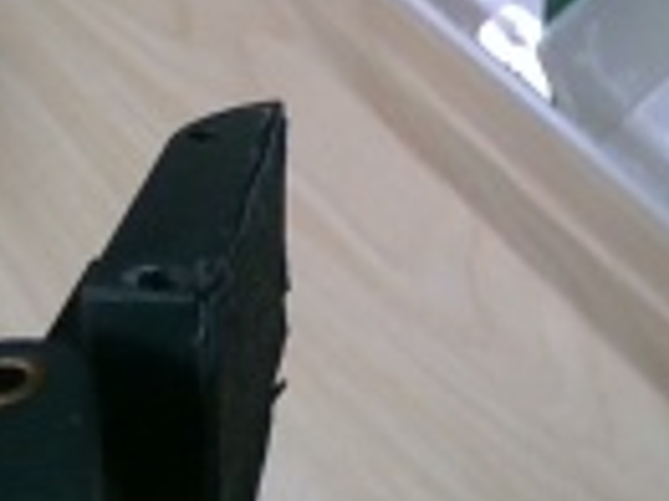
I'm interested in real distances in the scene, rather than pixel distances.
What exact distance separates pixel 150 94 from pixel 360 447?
133 millimetres

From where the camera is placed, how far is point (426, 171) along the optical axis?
30.6 centimetres

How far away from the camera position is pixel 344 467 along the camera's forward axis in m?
0.28

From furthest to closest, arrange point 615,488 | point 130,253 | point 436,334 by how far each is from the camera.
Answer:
1. point 436,334
2. point 615,488
3. point 130,253

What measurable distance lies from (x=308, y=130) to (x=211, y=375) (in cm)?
25.3

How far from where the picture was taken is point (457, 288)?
0.29 m

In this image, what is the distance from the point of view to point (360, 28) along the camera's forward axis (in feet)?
1.09

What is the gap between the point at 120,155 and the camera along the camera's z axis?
34.4 cm

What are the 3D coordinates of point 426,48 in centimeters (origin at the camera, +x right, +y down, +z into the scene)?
(2.7, -5.9, 32.0)

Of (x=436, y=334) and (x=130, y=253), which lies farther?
(x=436, y=334)

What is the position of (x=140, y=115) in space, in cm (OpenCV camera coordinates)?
(-6.0, -4.3, 34.7)

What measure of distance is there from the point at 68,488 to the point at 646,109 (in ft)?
0.83

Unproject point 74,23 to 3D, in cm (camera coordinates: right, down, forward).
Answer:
(-8.7, -7.7, 37.2)

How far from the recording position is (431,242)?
0.30m

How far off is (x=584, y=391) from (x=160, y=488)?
207mm

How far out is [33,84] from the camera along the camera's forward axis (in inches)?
14.46

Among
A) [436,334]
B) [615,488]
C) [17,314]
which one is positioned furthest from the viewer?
[17,314]

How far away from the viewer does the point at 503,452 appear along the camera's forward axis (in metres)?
0.27

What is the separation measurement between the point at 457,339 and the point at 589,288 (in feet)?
0.12

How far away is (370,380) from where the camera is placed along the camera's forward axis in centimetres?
28.9

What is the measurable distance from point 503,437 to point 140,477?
205mm

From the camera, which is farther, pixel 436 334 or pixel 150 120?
pixel 150 120
